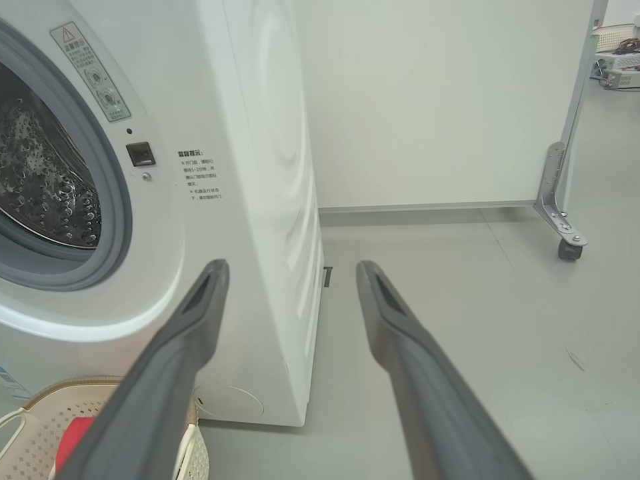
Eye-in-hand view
Q1. Say how much deeper the caster leg near (563, 233) sits than the surface at (246, 215). Answer in mm.
A1. 555mm

Q2. need distance the caster leg near (563, 233) to the surface at (246, 215)
Answer in mm.
A2. 856mm

Q3. Report the depth value at the surface at (186, 230). Answer in mm.
A3. 308mm

Q4. Depth to the surface at (149, 395), please. Answer in mm.
A4. 59mm

